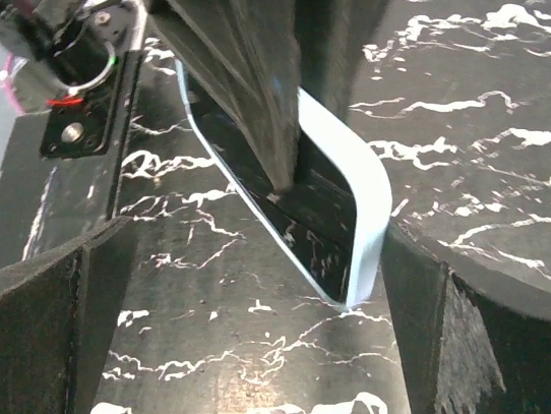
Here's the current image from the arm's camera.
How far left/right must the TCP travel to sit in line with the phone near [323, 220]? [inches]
Right 1 inch
